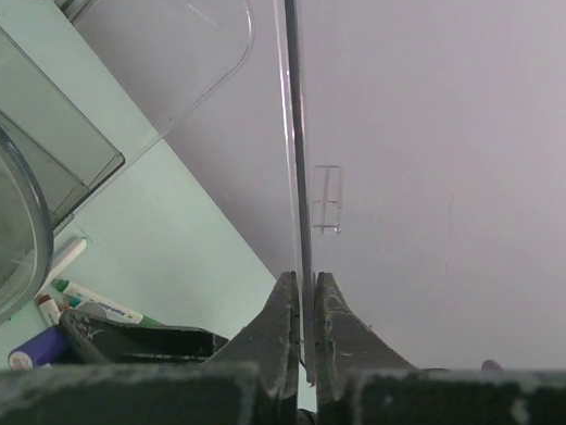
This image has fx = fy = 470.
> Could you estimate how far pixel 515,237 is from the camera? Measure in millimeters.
The camera is 678 mm from pixel 515,237.
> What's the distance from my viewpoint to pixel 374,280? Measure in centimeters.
Looks like 77.5 cm.
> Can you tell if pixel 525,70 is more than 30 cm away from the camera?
Yep.
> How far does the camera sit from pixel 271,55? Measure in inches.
The camera is 27.1 in from pixel 271,55.
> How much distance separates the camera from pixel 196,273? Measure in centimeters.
Looks like 63.1 cm.
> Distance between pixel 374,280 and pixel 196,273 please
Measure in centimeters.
About 30.7 cm.
